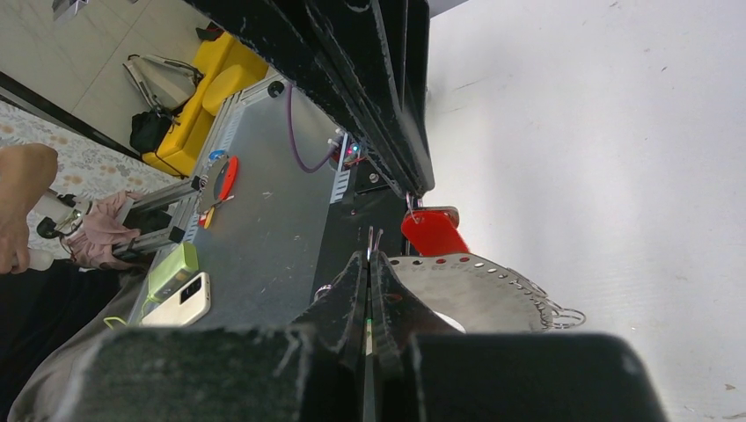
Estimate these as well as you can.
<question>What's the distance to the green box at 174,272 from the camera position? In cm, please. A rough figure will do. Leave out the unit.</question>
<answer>66</answer>
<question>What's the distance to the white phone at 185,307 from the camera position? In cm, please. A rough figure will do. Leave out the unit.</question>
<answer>62</answer>
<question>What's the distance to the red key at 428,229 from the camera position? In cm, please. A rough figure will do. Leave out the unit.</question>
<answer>17</answer>
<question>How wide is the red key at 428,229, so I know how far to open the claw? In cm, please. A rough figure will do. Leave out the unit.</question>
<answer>2</answer>
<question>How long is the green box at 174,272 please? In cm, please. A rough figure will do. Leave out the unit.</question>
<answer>11</answer>
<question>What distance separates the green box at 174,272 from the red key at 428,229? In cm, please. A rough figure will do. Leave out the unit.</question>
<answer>62</answer>
